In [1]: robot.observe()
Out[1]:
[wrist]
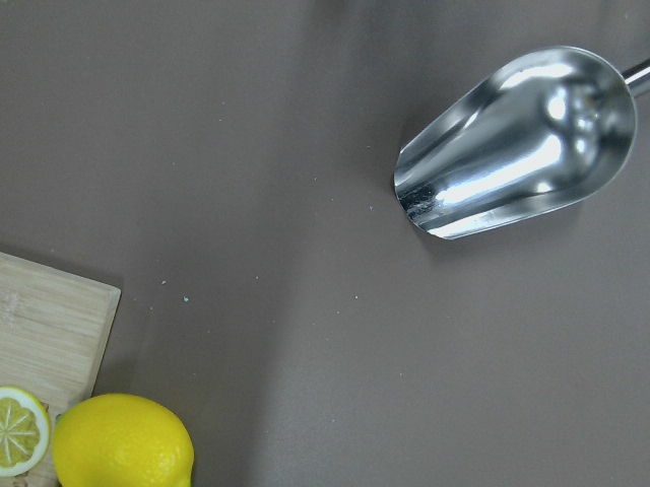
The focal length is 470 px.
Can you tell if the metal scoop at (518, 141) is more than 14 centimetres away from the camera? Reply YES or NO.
YES.
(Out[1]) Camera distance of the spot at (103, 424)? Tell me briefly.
27.9 centimetres or so.
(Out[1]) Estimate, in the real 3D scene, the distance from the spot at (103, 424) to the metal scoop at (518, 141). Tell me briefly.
Roughly 31.1 centimetres in a straight line.
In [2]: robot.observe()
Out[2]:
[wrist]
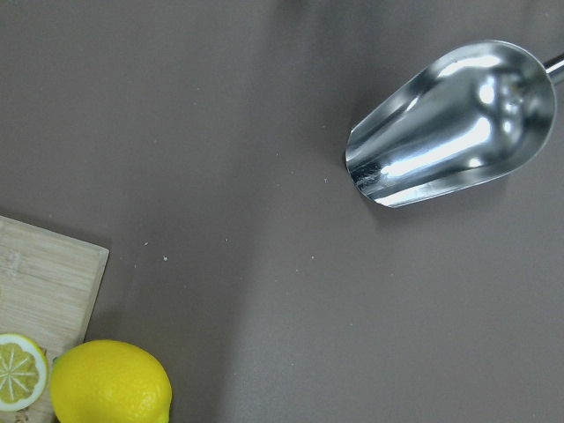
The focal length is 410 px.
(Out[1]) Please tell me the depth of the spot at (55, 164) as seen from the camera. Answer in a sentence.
The depth is 33.0 centimetres.
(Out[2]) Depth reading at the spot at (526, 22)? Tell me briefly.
33.0 centimetres, roughly.
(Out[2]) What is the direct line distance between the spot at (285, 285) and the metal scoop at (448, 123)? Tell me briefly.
About 17.7 centimetres, straight-line.
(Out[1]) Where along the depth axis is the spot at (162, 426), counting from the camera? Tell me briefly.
Close to 28.9 centimetres.
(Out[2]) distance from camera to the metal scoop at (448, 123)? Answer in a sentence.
I'd estimate 30.5 centimetres.
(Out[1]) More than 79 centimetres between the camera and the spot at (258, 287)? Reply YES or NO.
NO.
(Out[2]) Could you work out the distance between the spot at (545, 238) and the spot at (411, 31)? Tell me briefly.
Best guess: 20.0 centimetres.
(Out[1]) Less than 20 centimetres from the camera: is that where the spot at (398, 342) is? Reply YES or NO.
NO.
